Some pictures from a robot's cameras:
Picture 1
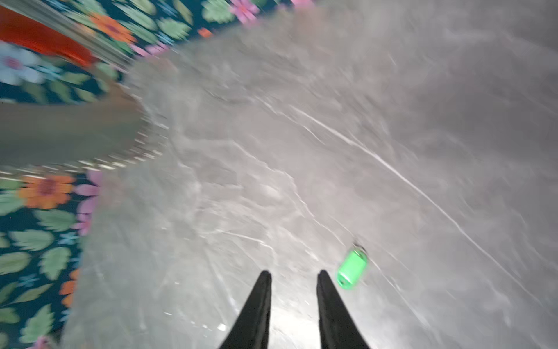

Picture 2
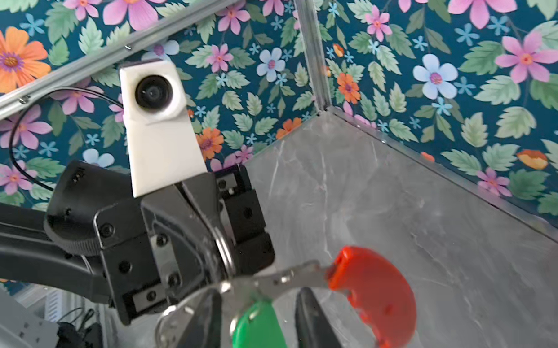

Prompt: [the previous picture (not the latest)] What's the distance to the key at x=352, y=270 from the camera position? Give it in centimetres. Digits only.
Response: 24.3

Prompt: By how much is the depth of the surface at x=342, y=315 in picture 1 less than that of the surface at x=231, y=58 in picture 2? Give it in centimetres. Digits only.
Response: 67.0

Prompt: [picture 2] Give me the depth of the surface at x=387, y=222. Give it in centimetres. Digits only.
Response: 61.6

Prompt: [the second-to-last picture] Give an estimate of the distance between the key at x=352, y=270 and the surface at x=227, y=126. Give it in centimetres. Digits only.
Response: 30.6

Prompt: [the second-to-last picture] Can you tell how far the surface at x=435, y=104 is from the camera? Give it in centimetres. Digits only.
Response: 24.0

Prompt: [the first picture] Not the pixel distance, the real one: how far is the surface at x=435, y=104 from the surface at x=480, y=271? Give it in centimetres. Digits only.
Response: 17.7

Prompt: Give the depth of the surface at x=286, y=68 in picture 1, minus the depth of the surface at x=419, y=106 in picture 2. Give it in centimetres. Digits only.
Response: -30.9

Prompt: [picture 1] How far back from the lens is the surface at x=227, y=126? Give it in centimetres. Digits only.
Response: 37.5

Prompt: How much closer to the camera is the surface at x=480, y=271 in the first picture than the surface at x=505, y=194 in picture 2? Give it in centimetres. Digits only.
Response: 40.1

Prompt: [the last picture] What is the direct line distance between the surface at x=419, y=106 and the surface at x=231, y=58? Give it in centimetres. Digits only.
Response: 44.6

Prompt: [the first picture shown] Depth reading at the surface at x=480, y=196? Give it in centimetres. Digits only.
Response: 20.8

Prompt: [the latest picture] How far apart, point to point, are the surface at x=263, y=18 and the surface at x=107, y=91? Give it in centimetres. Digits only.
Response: 41.2

